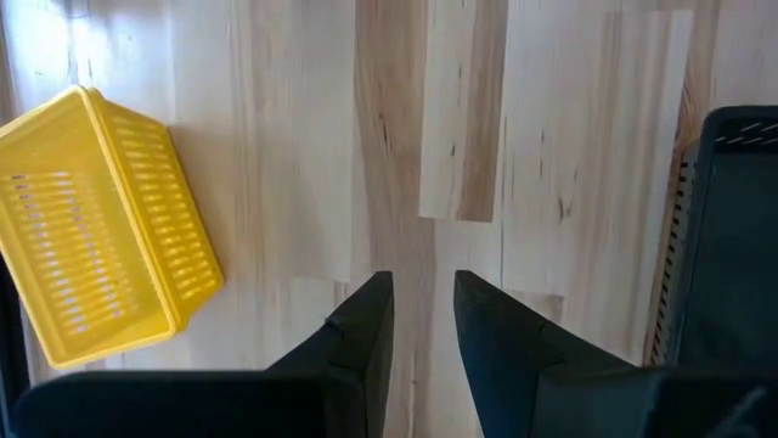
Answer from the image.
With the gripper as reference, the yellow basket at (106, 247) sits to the left.
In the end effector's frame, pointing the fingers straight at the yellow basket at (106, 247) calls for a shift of 23.1 centimetres left and 6.5 centimetres down.
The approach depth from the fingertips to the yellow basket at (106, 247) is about 17.8 centimetres.
